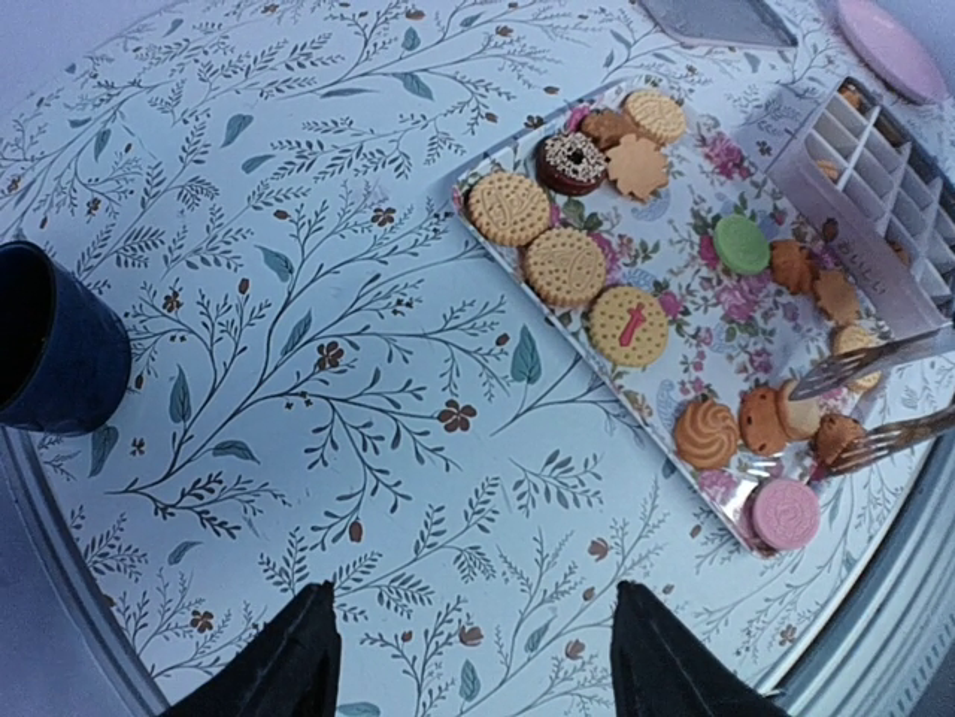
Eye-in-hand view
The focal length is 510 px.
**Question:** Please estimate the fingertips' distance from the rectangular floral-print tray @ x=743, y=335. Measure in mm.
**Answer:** roughly 269 mm

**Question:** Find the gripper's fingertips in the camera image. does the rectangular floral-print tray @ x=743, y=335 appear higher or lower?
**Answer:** higher

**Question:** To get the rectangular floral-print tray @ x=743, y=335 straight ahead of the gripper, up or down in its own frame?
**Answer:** down

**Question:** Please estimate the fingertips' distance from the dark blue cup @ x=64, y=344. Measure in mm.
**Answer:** roughly 216 mm

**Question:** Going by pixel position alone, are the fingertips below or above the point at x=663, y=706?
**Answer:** above

